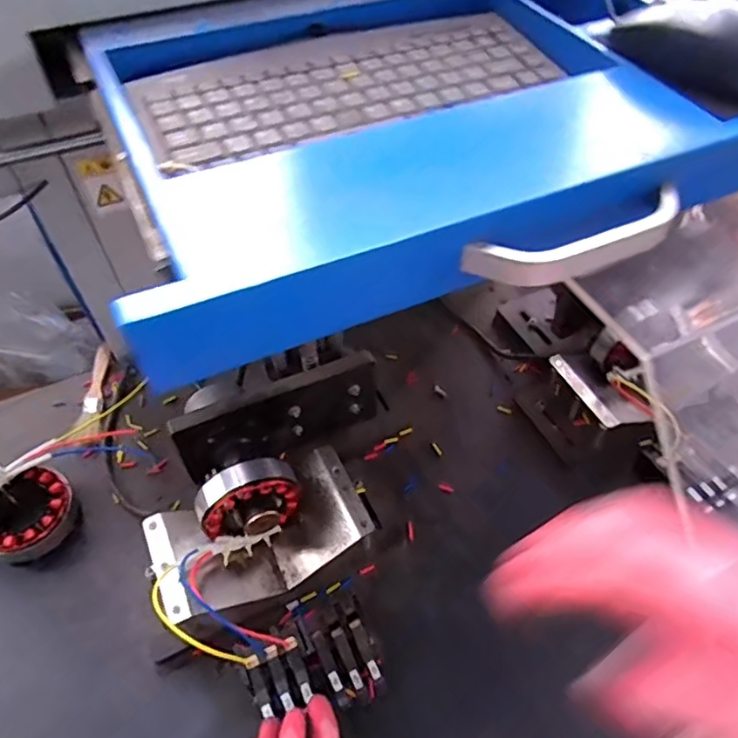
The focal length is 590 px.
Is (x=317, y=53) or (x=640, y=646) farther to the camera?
(x=317, y=53)

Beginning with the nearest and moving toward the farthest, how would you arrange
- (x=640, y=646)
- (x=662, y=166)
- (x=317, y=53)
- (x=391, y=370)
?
(x=640, y=646), (x=662, y=166), (x=317, y=53), (x=391, y=370)

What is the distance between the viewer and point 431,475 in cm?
61.9

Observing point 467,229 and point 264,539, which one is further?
point 264,539

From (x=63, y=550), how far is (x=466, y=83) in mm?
549

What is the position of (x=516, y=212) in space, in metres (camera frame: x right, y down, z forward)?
(0.078, -0.082, 0.313)

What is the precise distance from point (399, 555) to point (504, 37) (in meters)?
0.456

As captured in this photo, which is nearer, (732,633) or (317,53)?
(732,633)

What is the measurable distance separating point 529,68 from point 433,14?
0.112 m

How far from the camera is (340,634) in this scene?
0.490m

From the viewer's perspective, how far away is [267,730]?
0.432 metres

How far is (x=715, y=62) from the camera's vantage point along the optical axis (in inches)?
14.69

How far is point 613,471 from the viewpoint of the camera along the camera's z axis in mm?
588

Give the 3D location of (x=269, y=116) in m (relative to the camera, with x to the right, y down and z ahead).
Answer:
(-0.064, -0.164, 0.397)

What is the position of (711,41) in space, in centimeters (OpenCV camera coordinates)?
(21.1, -20.1, 36.7)

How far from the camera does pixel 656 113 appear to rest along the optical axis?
0.399 meters

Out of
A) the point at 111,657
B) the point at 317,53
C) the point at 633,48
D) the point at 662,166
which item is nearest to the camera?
the point at 662,166

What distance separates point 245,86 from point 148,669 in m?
0.466

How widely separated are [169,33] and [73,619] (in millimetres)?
493

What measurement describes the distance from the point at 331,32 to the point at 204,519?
403 millimetres

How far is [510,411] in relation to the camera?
667 mm

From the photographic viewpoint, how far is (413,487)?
607 millimetres

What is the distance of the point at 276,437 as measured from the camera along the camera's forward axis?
56.1 centimetres
